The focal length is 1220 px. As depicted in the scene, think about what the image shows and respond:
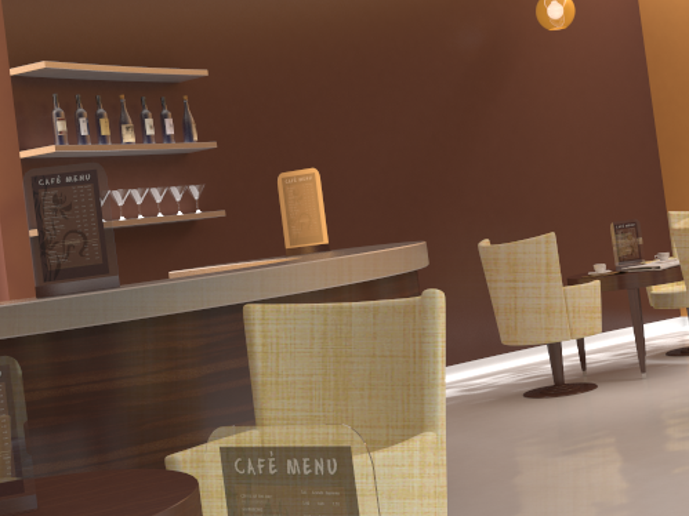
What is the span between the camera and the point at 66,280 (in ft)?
13.3

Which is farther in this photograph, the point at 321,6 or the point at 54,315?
the point at 321,6

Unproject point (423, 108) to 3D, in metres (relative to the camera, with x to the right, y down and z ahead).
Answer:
(0.58, -1.12, 9.07)

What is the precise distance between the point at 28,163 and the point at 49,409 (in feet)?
10.4

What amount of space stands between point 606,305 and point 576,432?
3.69 metres

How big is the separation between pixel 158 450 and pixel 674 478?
2.23m

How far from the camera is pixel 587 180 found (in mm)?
9815

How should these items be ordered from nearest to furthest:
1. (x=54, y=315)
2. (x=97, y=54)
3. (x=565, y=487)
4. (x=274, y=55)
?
1. (x=54, y=315)
2. (x=565, y=487)
3. (x=97, y=54)
4. (x=274, y=55)

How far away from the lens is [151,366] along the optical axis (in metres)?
3.93

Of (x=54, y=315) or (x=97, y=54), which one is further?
(x=97, y=54)

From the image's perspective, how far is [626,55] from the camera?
32.9 feet

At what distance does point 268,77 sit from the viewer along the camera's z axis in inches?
325

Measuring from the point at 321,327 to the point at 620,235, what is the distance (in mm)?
5090

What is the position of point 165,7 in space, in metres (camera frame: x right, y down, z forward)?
(-1.11, -1.56, 7.69)

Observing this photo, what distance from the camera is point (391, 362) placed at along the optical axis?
3.34m

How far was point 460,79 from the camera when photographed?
926 centimetres

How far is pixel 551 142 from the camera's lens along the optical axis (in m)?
9.67

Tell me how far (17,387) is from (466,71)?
6958 millimetres

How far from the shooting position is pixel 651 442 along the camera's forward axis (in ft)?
19.0

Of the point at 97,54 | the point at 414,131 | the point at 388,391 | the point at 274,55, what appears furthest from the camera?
the point at 414,131

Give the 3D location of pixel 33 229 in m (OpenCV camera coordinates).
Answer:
(-0.99, -0.09, 4.05)

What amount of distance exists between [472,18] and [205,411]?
237 inches
